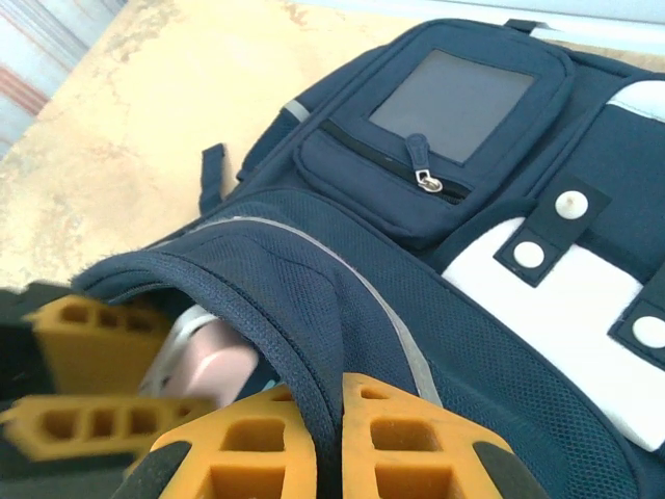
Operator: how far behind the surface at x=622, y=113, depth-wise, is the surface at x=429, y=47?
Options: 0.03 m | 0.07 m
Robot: 0.07 m
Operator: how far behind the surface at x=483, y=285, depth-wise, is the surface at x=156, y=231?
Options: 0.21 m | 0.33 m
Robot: 0.21 m
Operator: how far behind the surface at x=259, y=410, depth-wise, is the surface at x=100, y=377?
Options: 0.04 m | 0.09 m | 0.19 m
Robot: 0.09 m
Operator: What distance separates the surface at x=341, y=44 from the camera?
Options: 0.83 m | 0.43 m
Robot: 0.43 m
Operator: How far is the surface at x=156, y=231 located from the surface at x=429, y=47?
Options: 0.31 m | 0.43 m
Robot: 0.31 m
